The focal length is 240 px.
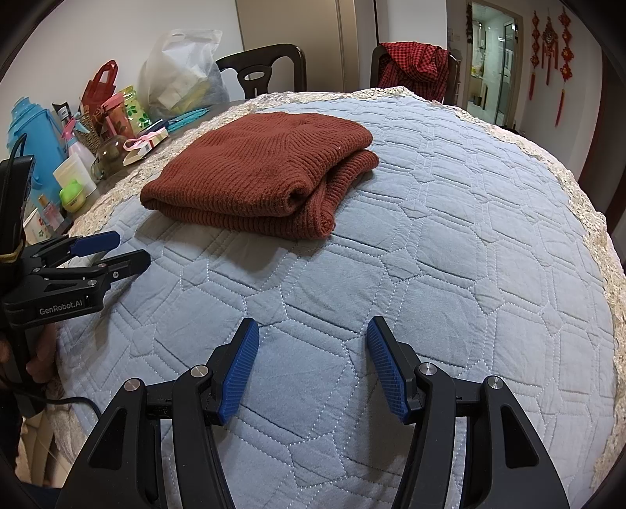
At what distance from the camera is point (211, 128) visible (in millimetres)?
410

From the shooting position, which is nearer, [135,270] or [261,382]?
[261,382]

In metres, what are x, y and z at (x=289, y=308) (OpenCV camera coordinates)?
(-0.013, 0.030, 0.132)

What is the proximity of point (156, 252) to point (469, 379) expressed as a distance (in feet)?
0.776

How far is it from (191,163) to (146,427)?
0.199 metres

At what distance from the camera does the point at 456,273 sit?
136mm

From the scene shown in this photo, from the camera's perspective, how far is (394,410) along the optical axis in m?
0.069

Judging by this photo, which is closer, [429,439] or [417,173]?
[429,439]

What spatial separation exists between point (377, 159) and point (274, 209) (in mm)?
121

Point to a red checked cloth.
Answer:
(415, 66)

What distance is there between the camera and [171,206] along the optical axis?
18.6 cm

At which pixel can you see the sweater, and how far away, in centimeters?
[262, 176], 15.5 centimeters

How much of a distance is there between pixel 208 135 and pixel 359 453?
0.291 m

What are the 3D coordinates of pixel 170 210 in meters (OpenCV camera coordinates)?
(-0.128, -0.041, 0.189)

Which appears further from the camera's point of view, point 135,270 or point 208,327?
point 135,270

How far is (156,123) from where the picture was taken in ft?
1.776

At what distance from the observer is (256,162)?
6.86 inches

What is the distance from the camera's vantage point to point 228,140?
0.217 m

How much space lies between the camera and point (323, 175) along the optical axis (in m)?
0.162
